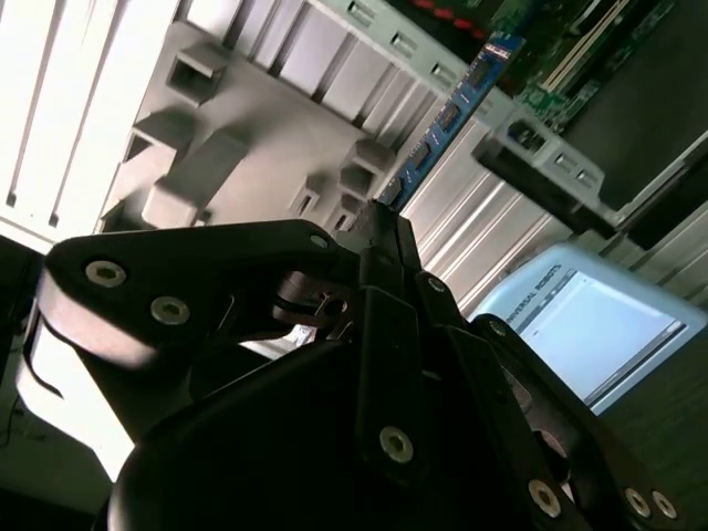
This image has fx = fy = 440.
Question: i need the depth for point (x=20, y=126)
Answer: around 38.0 cm

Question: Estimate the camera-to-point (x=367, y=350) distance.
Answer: around 8.2 cm

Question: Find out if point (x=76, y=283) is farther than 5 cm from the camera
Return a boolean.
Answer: true

